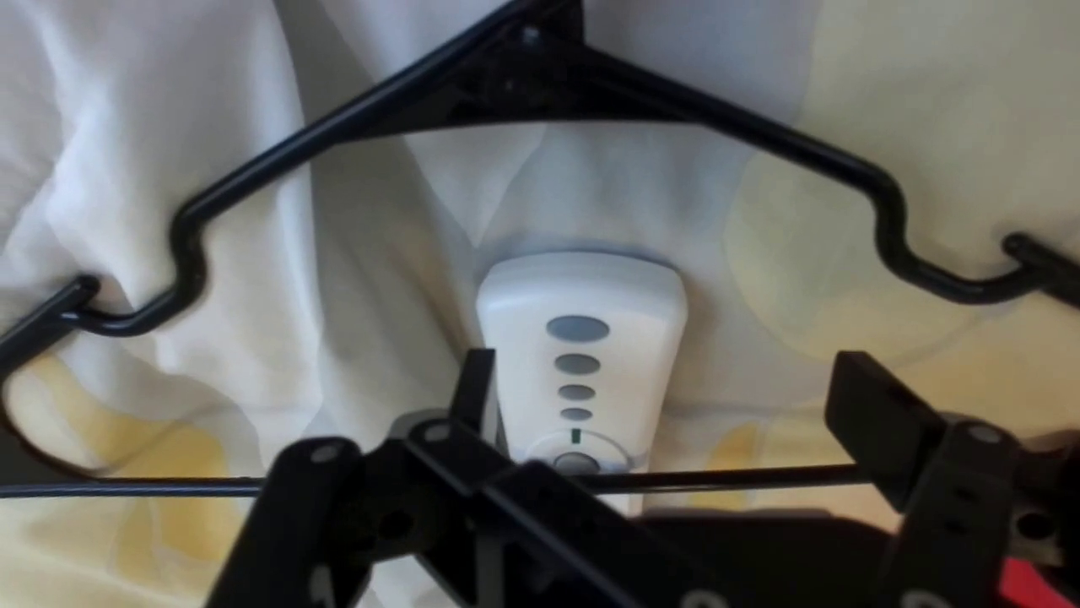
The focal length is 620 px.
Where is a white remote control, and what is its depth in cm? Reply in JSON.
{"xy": [582, 338], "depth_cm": 17.5}
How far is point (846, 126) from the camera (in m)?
0.148
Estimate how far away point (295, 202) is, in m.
0.152
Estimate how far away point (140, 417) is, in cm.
20.3
